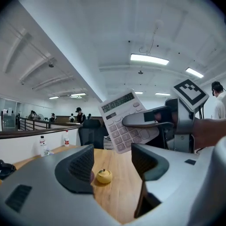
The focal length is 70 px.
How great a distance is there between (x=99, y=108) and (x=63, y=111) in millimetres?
6108

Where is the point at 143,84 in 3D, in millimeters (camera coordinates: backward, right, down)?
(-3861, 1997, -1793)

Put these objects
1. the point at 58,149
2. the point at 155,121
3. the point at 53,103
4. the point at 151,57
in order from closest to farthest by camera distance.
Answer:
the point at 155,121 < the point at 58,149 < the point at 151,57 < the point at 53,103

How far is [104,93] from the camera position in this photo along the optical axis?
3963mm

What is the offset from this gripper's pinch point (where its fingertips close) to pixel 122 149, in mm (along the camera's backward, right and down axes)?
(-36, 17, 33)

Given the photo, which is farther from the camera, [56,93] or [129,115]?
[56,93]

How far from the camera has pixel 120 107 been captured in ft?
0.590

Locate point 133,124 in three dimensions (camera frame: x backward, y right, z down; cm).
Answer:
(-13.9, 4.3, 2.5)

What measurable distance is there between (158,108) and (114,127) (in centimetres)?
11.0

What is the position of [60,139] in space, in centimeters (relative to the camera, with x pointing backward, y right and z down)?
(-72.5, -69.7, 35.7)

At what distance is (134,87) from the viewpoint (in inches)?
166.61

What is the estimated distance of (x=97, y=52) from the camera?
1910 mm

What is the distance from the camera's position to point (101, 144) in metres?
1.169

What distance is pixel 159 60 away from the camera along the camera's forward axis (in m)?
1.372

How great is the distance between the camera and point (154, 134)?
12.9cm

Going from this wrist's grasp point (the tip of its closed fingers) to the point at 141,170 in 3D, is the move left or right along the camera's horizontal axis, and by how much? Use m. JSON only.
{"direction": "right", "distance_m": 0.029}

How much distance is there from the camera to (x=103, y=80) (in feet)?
10.913

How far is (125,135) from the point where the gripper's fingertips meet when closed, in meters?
0.049

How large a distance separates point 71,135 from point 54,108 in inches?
238.08

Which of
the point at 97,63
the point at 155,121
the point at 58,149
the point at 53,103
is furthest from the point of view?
the point at 53,103

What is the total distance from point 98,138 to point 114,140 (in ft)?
3.761

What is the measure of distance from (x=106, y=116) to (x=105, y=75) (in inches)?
139.81

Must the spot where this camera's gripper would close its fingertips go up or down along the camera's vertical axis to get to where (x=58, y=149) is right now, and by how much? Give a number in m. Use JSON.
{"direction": "down", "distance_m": 0.396}

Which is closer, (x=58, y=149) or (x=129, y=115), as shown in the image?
(x=129, y=115)

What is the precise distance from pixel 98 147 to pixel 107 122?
1164mm

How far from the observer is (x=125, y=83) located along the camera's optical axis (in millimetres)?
3818

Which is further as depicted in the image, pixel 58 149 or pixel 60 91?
pixel 60 91
